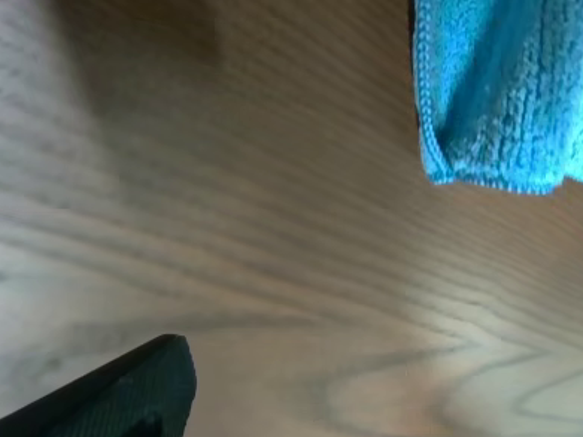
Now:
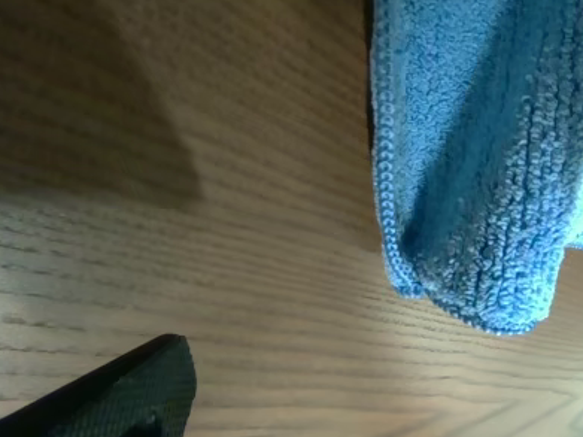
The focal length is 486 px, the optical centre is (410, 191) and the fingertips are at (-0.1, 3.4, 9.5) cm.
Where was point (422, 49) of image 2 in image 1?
out of view
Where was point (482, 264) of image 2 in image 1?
[504, 131]
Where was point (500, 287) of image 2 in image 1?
[519, 148]
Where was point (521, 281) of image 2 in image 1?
[537, 143]
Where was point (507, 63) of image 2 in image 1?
out of view
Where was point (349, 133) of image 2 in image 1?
[394, 33]
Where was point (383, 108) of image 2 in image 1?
[422, 4]
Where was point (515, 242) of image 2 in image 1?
[531, 110]
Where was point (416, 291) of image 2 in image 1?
[448, 175]
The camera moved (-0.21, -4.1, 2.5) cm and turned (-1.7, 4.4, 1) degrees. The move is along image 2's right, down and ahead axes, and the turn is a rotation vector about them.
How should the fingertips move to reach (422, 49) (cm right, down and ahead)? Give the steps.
In image 1: out of view, so can't triangulate
Depth ≈ 12.7 cm
Right of the camera = (x − centre x) × depth ÷ focal length = (422 − 410) × 12.7 ÷ 486 = 0.3 cm
Down from the camera = (y − centre y) × depth ÷ focal length = (49 − 191) × 12.7 ÷ 486 = -3.7 cm
Offset = (right, down, depth) − fingertips = (0.3, -3.7, 12.7) − (-0.1, 3.4, 9.5) = (0.4, -7.1, 3.2) cm
Between the fingers? no
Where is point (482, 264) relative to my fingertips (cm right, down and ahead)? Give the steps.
In image 1: (504, 131)
Lens distortion: small
Without the rotation = (504, 131) rotated by (1.7, -4.4, -1) degrees = (465, 116)
Disparity in y = 116 − 264 = -148 px
Pixels from centre = 116 − 191 = -75 px
Depth = (focal length × move down − pixels from centre × move ahead) ÷ disparity = (486 × (-4.1) − (-75) × 2.5) ÷ (-148) = (-1992.6 − (-187.5)) ÷ (-148) = -1805.1 ÷ (-148) = 12.2 cm
Right of the camera = (x − centre x) × depth ÷ focal length = (482 − 410) × 12.2 ÷ 486 = 1.8 cm
Down from the camera = (y − centre y) × depth ÷ focal length = (264 − 191) × 12.2 ÷ 486 = 1.8 cm
Offset = (right, down, depth) − fingertips = (1.8, 1.8, 12.2) − (-0.1, 3.4, 9.5) = (1.9, -1.6, 2.7) cm
Between the fingers? no
